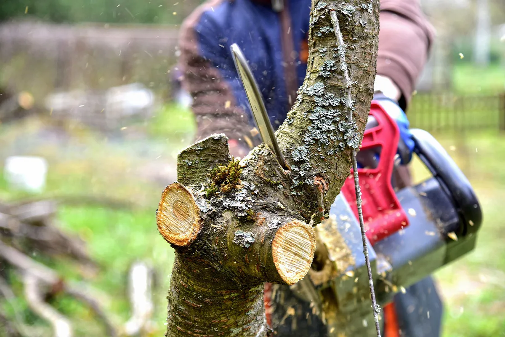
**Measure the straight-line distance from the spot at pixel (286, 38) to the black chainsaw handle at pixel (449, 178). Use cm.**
39.2

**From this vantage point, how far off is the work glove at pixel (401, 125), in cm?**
90.0

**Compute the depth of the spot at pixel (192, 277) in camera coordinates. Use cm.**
73.0

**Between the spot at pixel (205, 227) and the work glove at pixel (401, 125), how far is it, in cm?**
33.7

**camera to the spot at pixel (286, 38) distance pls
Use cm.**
116.6

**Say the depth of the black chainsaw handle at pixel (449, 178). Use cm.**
92.9

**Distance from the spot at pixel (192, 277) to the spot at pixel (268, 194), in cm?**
12.3

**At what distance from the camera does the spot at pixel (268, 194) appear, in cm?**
70.2

